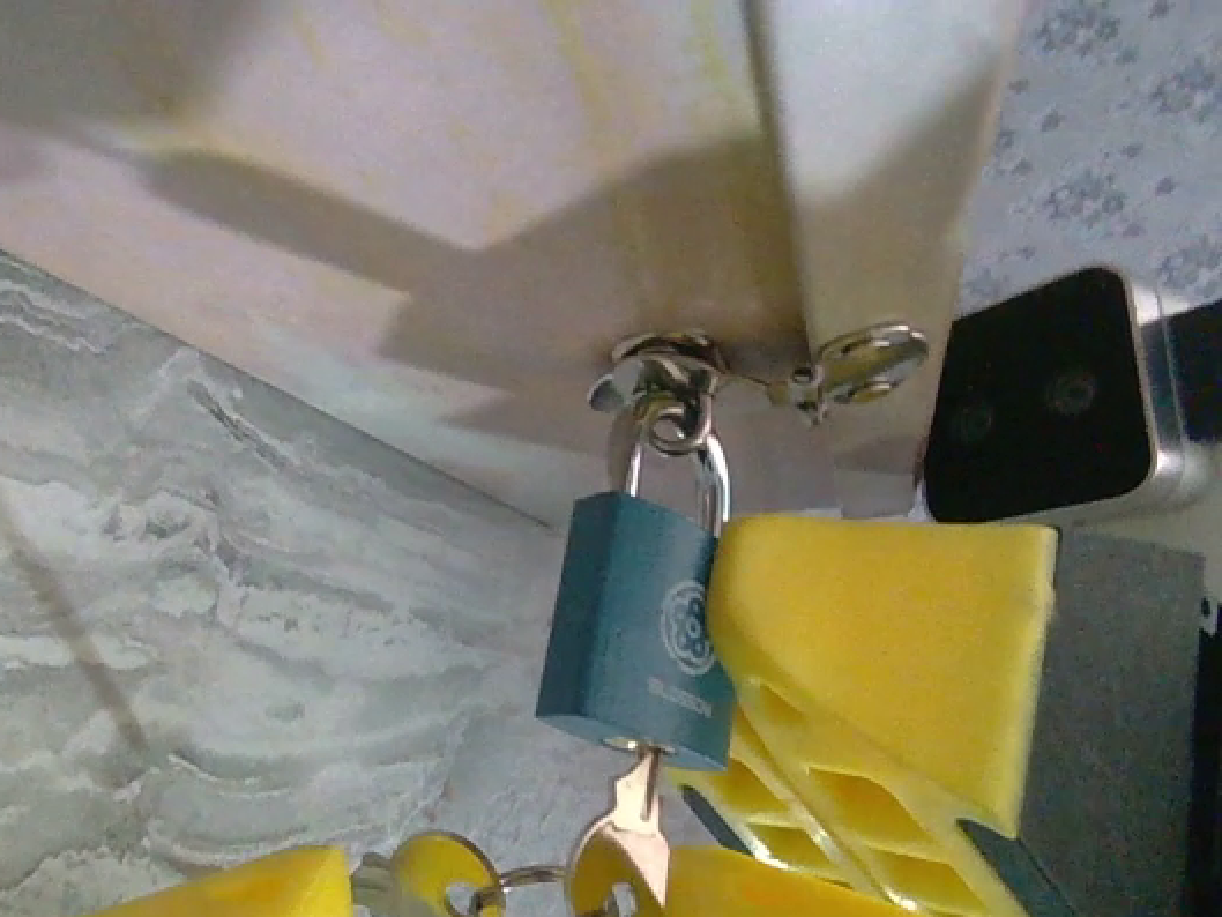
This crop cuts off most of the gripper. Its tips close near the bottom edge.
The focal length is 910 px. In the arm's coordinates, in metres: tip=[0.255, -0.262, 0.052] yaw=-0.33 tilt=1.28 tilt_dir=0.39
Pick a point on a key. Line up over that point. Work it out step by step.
Key: at (629, 832)
Going straight down, the gripper lands at: (506, 896)
Gap right in the image ≈ 0.003 m
Gap up in the image ≈ 0.006 m
Image right, in the arm's axes = (cos(yaw), sin(yaw)) = (cos(-0.33), sin(-0.33)) = (0.946, -0.324)
Image up, in the arm's axes = (-sin(yaw), cos(yaw)) = (0.324, 0.946)
Move = gap right × image right + gap up × image up = 0.003 × (0.946, -0.324) + 0.006 × (0.324, 0.946) = (0.005, 0.005) m
Goal = tip + move = (0.255, -0.262) + (0.005, 0.005) = (0.260, -0.257) m
Distance to move = √(0.005² + 0.005²) = 0.007 m
Already lined up (within 0.02 m)? 0.007 < 0.02, so yes
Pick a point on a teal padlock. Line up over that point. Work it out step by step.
Teal padlock: at (641, 620)
Going straight down, the gripper lands at: (506, 896)
Gap right in the image ≈ 0.000 m
Gap up in the image ≈ 0.028 m
Image right, in the arm's axes = (cos(yaw), sin(yaw)) = (cos(-0.33), sin(-0.33)) = (0.946, -0.324)
Image up, in the arm's axes = (-sin(yaw), cos(yaw)) = (0.324, 0.946)
Move = gap right × image right + gap up × image up = 0.000 × (0.946, -0.324) + 0.028 × (0.324, 0.946) = (0.009, 0.026) m
Goal = tip + move = (0.255, -0.262) + (0.009, 0.026) = (0.264, -0.236) m
Distance to move = √(0.009² + 0.026²) = 0.028 m
Already lined up (within 0.02 m)? 0.028 ≥ 0.02, so no
